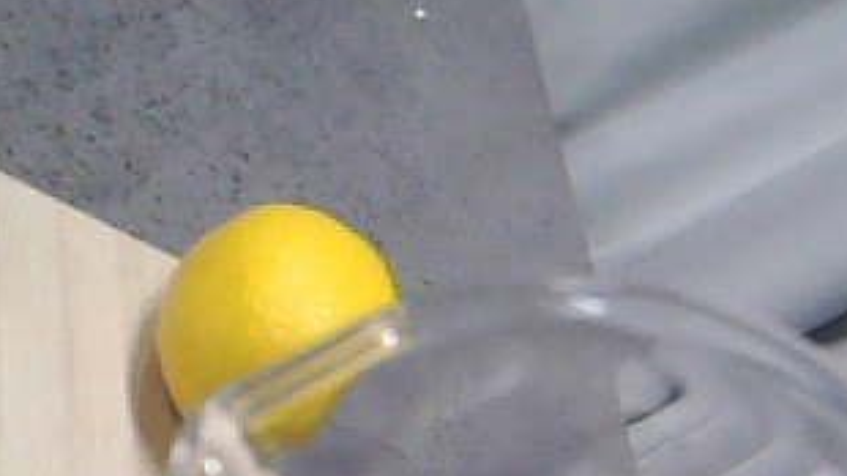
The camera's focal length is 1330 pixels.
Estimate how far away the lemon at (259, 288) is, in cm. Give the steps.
Real span ≈ 6.1 cm
Edge pixels: (158, 342), (358, 236)
Span in the image = √((358 - 158)² + (342 - 236)²) = 226 px
Distance from the camera = focal length · real span / span in the image = 1330 · 6.1 / 226 = 35.9 cm
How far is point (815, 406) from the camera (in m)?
0.165
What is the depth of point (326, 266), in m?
0.352
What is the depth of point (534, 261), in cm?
68.4
